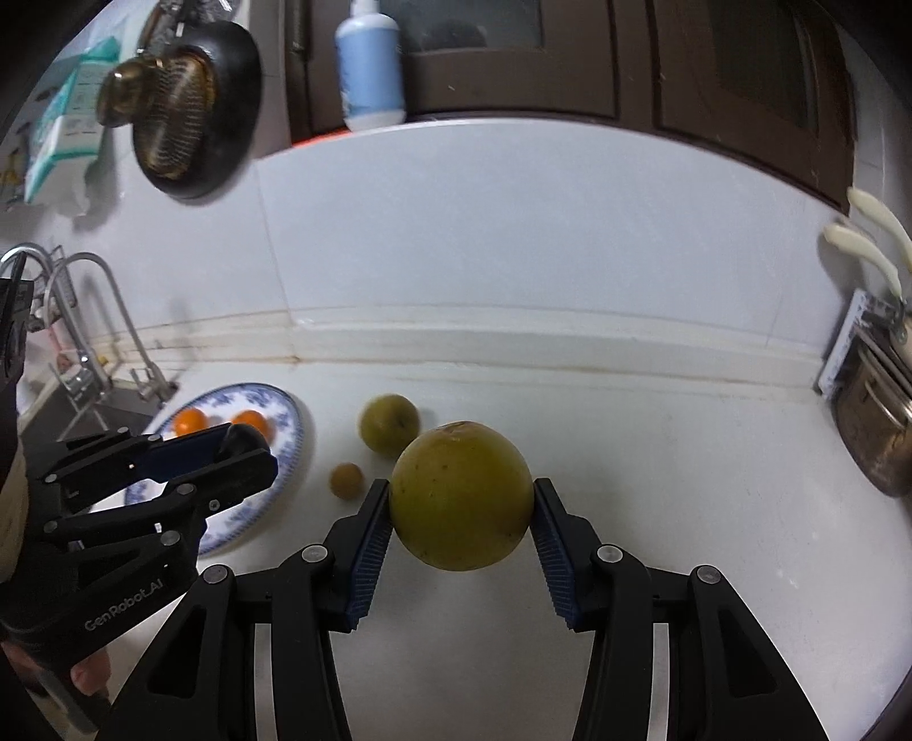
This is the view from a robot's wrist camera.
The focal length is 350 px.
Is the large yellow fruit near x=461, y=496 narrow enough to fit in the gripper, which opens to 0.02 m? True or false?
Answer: false
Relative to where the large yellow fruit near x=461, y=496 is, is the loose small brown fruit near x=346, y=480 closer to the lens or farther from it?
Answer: farther
